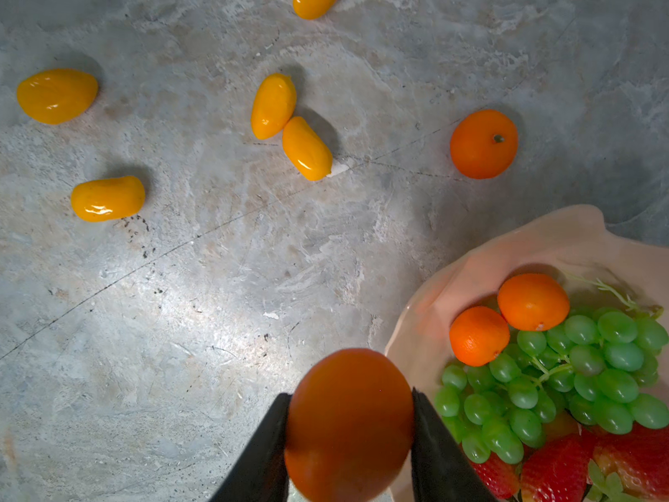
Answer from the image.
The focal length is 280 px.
[request] Please report the distance between the lens and the spot at (258, 19). Use centimetres.
[reply] 17.9 cm
[request] Quick one: depth of the spot at (554, 424) (centimetres)?
[reply] 19.8 cm
[request] Let me know the depth of the spot at (175, 354). Use centimetres.
[reply] 21.6 cm
[request] Along the viewing direction, how far away is the spot at (99, 132) (centimetres)?
[reply] 18.4 cm
[request] What is the depth value of the spot at (258, 267) (centimetres)?
[reply] 20.9 cm
